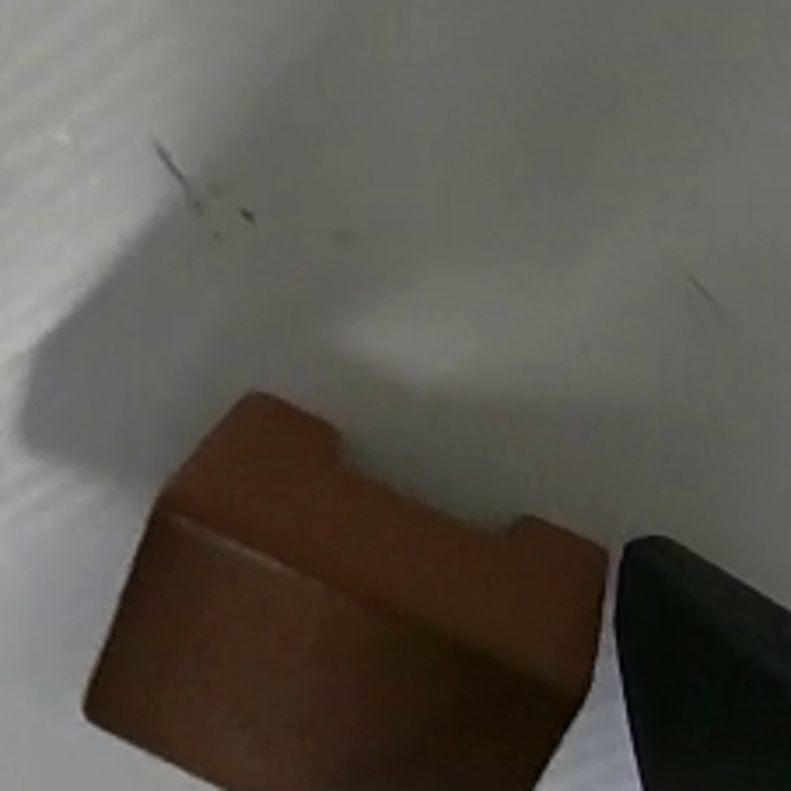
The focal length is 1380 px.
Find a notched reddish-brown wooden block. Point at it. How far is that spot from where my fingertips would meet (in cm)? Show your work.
Where the fingertips would meet: pixel (232, 565), depth ≈ 14.9 cm
Notched reddish-brown wooden block: pixel (369, 663), depth ≈ 13.3 cm
Ahead = object depth − fingertip depth = 13.3 − 14.9 = -1.6 cm
Right of the fingertips ≈ 1.4 cm
Down from the fingertips ≈ 0.7 cm
Distance = √(ahead² + right² + down²) = √((-1.6)² + 1.4² + 0.7²) = 2.2 cm
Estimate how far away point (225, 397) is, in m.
0.157
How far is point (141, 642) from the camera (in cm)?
13.9
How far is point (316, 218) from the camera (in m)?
0.147
